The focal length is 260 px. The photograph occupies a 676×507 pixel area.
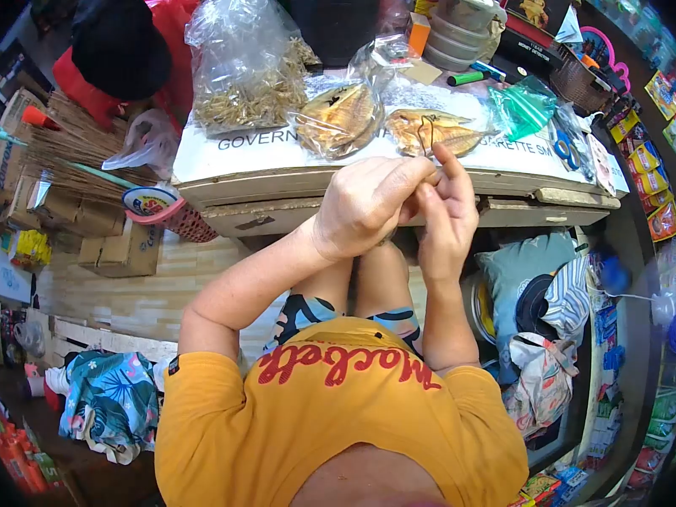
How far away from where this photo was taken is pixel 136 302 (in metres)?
0.959

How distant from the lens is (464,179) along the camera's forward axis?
207 millimetres

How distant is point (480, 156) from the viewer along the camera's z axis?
0.318 meters

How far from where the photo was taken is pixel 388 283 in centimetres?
55.4

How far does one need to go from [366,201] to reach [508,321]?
58.4 cm

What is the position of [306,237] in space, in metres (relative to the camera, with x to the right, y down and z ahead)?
(-0.031, -0.015, 0.250)

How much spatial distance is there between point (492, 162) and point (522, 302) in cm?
41.1

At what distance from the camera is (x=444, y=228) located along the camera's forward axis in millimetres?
215

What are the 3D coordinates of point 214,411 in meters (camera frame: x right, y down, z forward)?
(-0.110, 0.142, 0.182)

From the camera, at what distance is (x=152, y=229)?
0.979 m

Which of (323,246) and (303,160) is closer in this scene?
(323,246)

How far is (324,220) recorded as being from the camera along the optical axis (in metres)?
0.228

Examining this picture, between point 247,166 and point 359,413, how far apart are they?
1.038 ft

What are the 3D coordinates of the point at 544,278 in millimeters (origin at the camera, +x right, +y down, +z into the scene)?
(550, 68, 527)

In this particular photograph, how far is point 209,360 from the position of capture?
23.2cm

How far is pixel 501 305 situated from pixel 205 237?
1.089 metres

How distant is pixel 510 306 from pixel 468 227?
1.617 ft

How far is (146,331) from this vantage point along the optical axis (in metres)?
0.972

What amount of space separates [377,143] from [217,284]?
0.274 m
